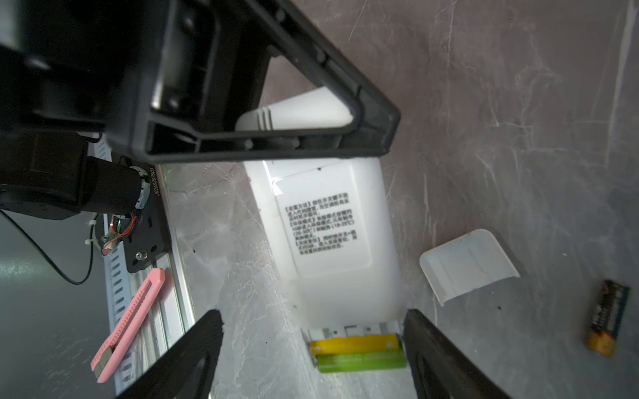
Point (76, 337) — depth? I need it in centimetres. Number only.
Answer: 31.5
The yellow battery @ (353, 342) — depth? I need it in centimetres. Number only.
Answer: 10.4
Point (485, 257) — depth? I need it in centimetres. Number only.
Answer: 16.9
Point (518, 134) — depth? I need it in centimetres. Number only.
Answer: 18.0
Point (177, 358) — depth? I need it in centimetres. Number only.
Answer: 6.8
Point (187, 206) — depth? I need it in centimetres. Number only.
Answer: 29.0
